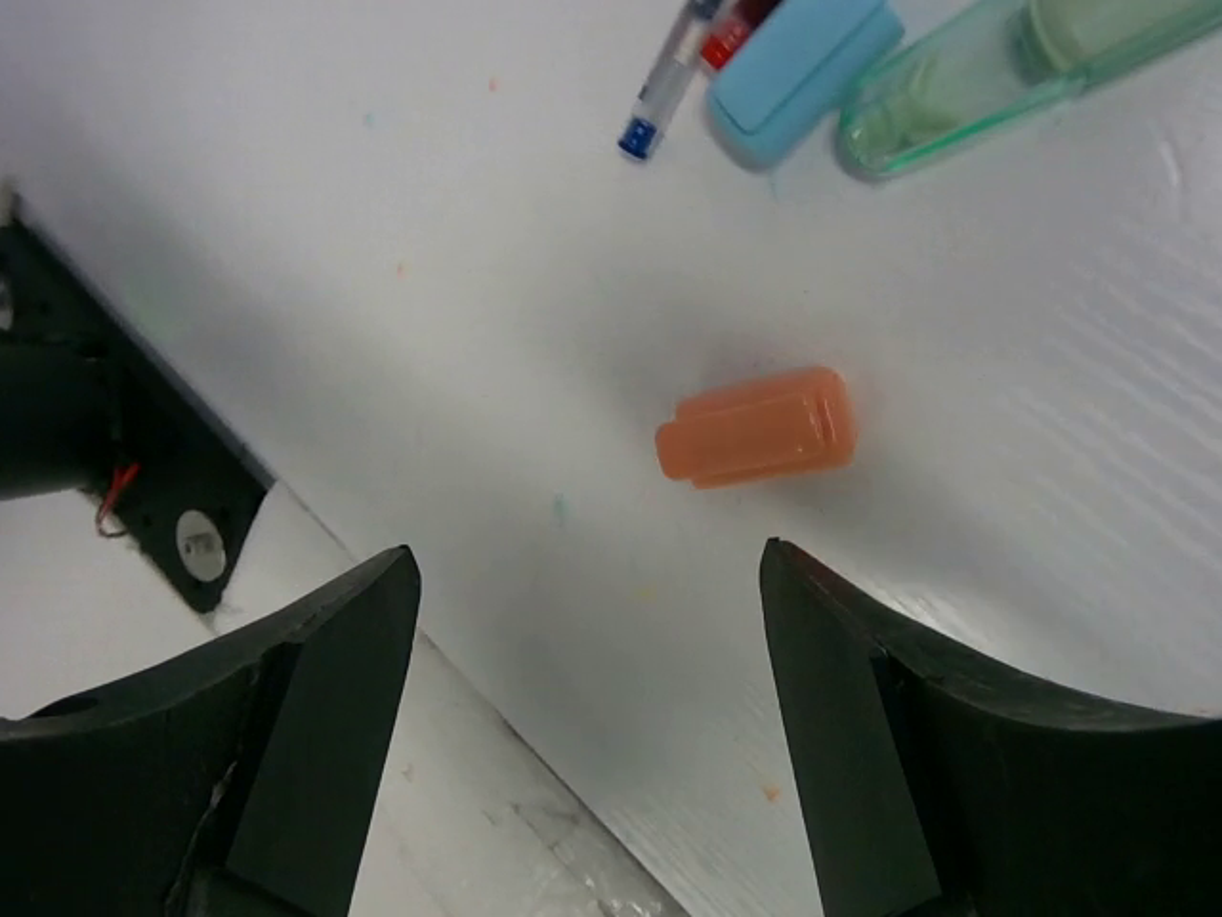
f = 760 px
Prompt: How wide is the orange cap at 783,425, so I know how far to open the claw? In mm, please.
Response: 24

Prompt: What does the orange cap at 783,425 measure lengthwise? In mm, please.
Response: 47

